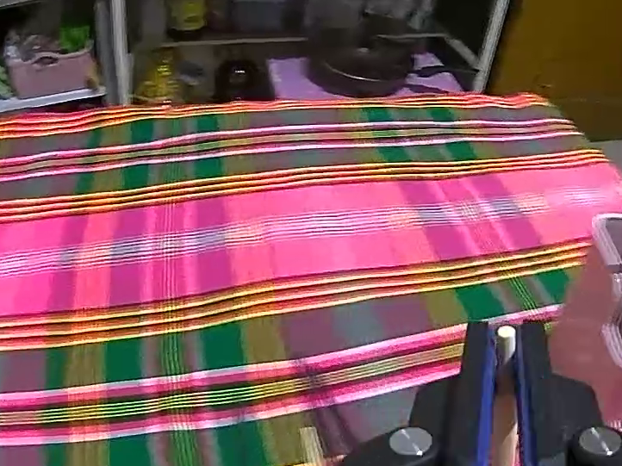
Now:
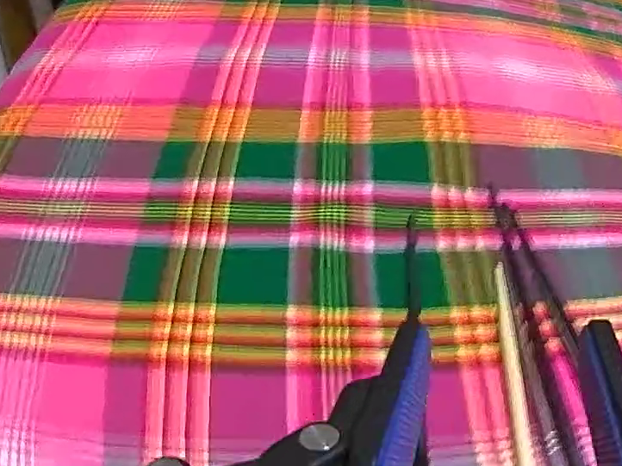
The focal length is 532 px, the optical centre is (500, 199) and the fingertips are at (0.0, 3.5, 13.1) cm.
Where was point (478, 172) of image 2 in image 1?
[288, 343]
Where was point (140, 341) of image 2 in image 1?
out of view
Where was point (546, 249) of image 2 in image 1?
[350, 403]
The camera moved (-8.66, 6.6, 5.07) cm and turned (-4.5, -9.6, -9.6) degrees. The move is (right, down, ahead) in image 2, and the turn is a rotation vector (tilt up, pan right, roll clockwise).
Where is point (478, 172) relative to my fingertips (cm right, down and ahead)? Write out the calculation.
In image 1: (288, 343)
Lens distortion: too large to triangulate
Depth ~ 31.3 cm
Right of the camera = (x - centre x) * depth / focal length = (478 - 500) * 31.3 / 532 = -1.3 cm
Down from the camera = (y - centre y) * depth / focal length = (172 - 199) * 31.3 / 532 = -1.6 cm
From the fingertips = (right, down, depth) - fingertips = (-1.3, -1.6, 31.3) - (0.0, 3.5, 13.1) = (-1.3, -5.1, 18.2) cm
Between the fingers? no
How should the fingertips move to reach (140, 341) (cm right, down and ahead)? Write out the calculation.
In image 1: out of view, so can't triangulate
Depth ~ 18.6 cm
Right of the camera ~ -15.6 cm
Down from the camera ~ 6.2 cm
From the fingertips = (right, down, depth) - fingertips = (-15.6, 6.2, 18.6) - (0.0, 3.5, 13.1) = (-15.6, 2.7, 5.5) cm
Between the fingers? no
